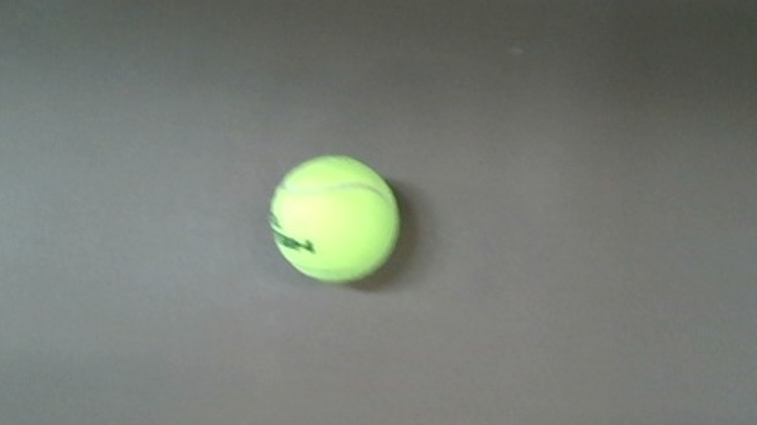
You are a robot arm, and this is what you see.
**Does the yellow-green tennis ball at (333, 207) measure less than 1 inch from side to side? Write 1 for yes and 0 for no.**
0

